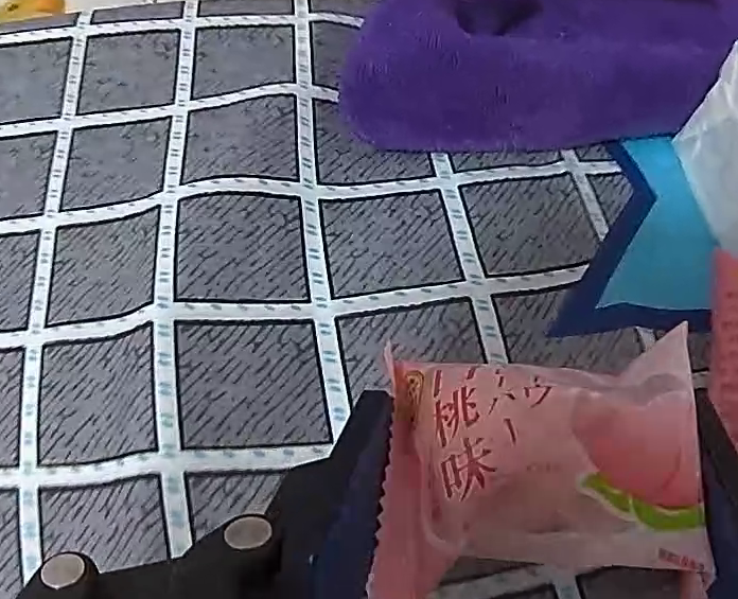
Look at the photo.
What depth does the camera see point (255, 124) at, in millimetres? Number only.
200

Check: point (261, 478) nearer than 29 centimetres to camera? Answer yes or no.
yes

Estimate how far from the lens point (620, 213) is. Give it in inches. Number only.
7.5

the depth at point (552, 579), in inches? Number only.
5.3

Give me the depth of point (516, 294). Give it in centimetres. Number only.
17.7

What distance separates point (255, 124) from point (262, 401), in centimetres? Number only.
9.0

